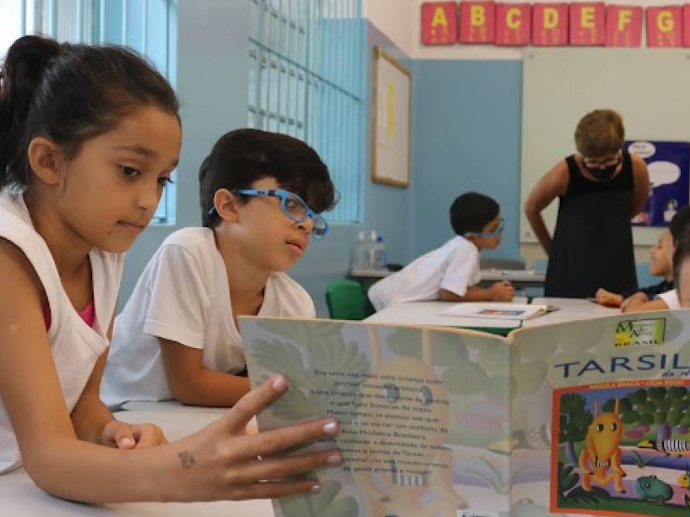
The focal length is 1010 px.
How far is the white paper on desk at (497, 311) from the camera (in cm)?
334.4
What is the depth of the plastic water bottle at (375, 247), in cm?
535.5
